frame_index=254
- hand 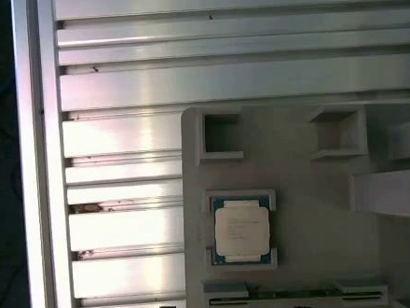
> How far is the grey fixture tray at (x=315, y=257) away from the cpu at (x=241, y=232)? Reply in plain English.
The estimated distance from the cpu at (x=241, y=232) to the grey fixture tray at (x=315, y=257) is 7.0 cm.
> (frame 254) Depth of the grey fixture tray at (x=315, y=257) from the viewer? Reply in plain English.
The z-distance from the camera to the grey fixture tray at (x=315, y=257) is 30.4 cm.
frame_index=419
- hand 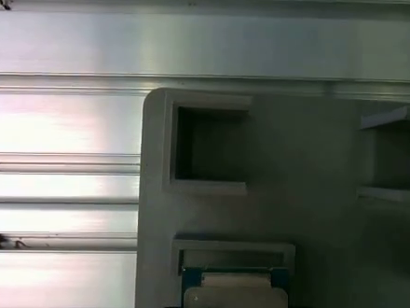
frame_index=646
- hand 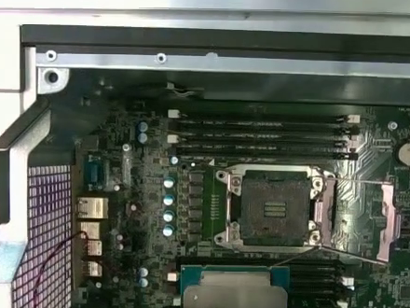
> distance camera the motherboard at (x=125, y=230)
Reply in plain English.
Measured from the camera, the motherboard at (x=125, y=230) is 32.2 cm away.
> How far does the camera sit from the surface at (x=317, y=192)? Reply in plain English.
The surface at (x=317, y=192) lies at roughly 31.7 cm from the camera.
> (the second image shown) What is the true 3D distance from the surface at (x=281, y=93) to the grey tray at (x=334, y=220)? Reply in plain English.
Between the surface at (x=281, y=93) and the grey tray at (x=334, y=220), the distance is 6.9 cm.
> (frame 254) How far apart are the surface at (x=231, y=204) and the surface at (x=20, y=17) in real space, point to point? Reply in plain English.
The distance of the surface at (x=231, y=204) from the surface at (x=20, y=17) is about 24.2 cm.
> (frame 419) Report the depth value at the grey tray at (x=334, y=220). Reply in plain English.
The grey tray at (x=334, y=220) sits 18.0 cm from the camera.
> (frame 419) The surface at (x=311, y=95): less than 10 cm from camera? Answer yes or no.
No.
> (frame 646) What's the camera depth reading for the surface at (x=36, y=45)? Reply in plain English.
The surface at (x=36, y=45) sits 17.2 cm from the camera.
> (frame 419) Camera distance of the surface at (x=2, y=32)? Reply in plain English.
Relative to the camera, the surface at (x=2, y=32) sits at a depth of 18.7 cm.
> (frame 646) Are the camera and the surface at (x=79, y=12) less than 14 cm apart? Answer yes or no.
No.
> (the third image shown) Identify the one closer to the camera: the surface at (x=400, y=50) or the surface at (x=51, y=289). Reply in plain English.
For the surface at (x=400, y=50) versus the surface at (x=51, y=289), closer to the camera is the surface at (x=400, y=50).
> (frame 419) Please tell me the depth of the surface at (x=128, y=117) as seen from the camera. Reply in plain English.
The distance between the camera and the surface at (x=128, y=117) comes out to 18.6 cm.
